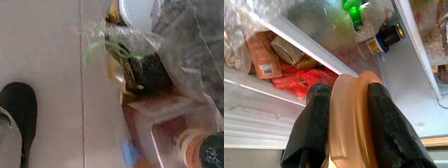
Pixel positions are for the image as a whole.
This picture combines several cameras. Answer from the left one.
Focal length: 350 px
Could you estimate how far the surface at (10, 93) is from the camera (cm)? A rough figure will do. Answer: 58
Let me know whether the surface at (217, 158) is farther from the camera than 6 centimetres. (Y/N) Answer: Y
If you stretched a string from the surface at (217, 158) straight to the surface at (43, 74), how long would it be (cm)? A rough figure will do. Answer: 54
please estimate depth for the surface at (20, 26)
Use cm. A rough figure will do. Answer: 60
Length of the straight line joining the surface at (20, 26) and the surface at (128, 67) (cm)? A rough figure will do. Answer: 23
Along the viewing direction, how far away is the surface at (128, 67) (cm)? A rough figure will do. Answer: 48
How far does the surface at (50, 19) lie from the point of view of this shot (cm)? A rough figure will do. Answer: 61
